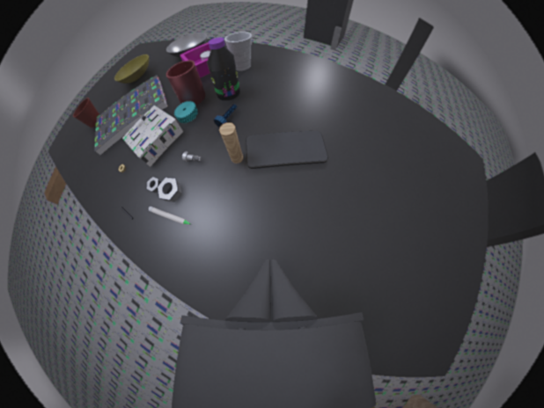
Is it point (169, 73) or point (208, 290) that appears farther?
point (169, 73)

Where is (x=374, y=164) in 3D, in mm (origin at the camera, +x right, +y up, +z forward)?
(208, 79, 341)

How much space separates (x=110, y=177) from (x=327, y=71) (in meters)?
0.629

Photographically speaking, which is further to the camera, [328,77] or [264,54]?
[264,54]

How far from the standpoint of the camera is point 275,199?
1.057 feet

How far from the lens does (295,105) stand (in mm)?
382

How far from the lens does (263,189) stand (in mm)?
327

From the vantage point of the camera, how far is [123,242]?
299mm

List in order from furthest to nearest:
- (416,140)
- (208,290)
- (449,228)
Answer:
1. (416,140)
2. (449,228)
3. (208,290)

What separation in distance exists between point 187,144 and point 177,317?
1.262m

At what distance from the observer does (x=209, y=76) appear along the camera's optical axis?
0.422 metres

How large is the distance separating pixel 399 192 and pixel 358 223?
0.399 feet

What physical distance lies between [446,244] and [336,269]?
28.5 centimetres

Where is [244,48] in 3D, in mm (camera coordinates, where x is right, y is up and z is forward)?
(-68, 380, 354)

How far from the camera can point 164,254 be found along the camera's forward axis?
0.295 meters

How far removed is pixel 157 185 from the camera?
12.48 inches

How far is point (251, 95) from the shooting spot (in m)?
0.393
